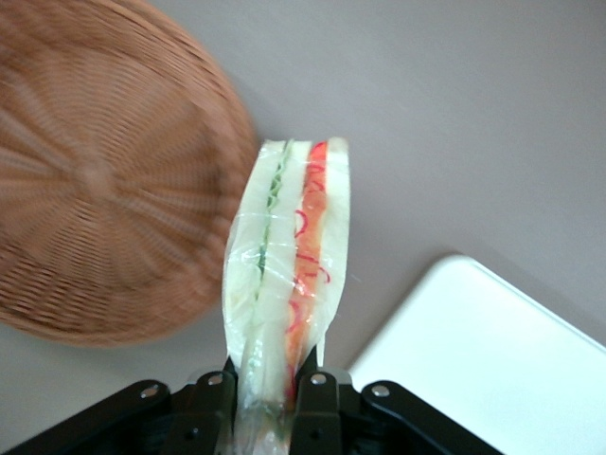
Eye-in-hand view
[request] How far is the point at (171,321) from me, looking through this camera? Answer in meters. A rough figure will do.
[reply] The camera is 0.32 m from the point at (171,321).
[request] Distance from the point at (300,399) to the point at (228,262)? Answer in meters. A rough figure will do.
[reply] Close to 0.06 m.
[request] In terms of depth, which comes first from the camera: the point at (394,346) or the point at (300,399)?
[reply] The point at (300,399) is nearer the lens.
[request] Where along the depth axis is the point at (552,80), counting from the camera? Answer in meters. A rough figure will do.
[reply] Approximately 0.33 m.
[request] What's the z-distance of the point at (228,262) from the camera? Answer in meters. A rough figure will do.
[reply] The point at (228,262) sits about 0.14 m away.
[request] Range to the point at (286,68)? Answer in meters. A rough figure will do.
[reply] Roughly 0.32 m.
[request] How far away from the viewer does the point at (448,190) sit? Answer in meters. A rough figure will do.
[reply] The depth is 0.36 m.
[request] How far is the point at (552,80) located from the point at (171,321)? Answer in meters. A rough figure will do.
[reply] About 0.40 m.
